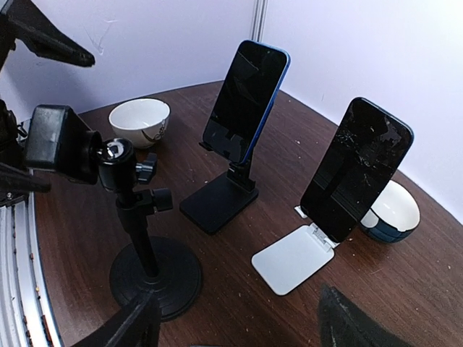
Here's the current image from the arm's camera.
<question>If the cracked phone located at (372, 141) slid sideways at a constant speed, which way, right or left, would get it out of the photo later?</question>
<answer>left</answer>
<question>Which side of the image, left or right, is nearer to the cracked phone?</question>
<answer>right</answer>
